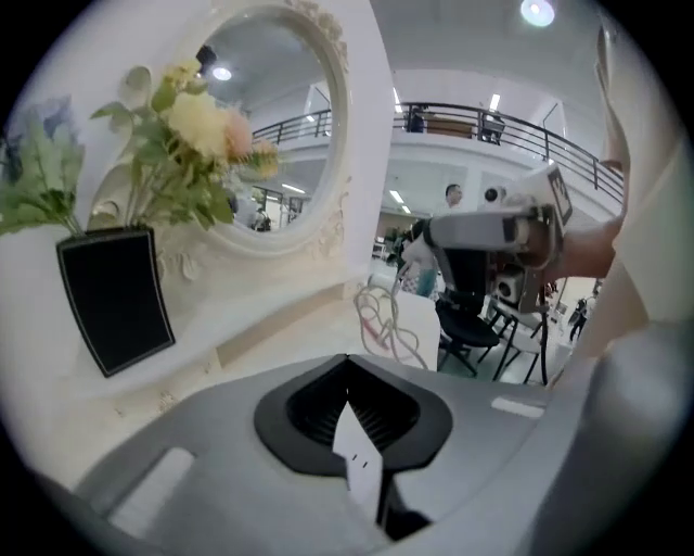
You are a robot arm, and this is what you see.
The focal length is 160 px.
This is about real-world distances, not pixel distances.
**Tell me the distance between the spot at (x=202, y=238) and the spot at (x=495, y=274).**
0.408 m

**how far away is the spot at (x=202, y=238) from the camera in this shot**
0.211 m

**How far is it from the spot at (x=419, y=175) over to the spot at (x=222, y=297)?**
3.907 m

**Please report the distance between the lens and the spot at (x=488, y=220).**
0.101 m

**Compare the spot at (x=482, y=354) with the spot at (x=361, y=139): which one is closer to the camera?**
the spot at (x=361, y=139)

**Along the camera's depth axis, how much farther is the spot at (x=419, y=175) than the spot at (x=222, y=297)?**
2.751 m

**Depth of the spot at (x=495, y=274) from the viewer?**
0.144 m

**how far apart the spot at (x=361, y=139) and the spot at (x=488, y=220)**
0.680 m

